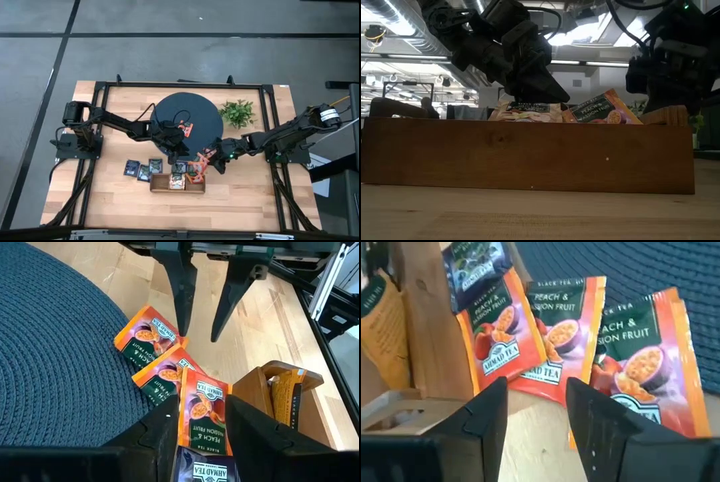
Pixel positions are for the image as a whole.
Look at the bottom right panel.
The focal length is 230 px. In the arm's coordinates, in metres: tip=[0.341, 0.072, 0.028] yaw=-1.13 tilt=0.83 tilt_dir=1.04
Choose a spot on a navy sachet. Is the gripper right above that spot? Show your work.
Navy sachet: at (476, 259)
Spot straight below the gripper: (562, 397)
Error right in the image: about -0.068 m
Error up in the image: about 0.116 m
Image right, in the arm's axes = (cos(yaw), sin(yaw)) = (cos(-1.13), sin(-1.13)) = (0.427, -0.904)
Image up, in the arm's axes = (-sin(yaw), cos(yaw)) = (0.904, 0.427)
Move = error right * image right + error up * image up = -0.068 * (0.427, -0.904) + 0.116 * (0.904, 0.427) = (0.076, 0.111) m
Goal = tip + move = (0.341, 0.072) + (0.076, 0.111) = (0.417, 0.183) m
Distance to move = sqrt(0.076^2 + 0.111^2) = 0.135 m
Lined up (within 0.02 m)? 0.135 >= 0.02, so no
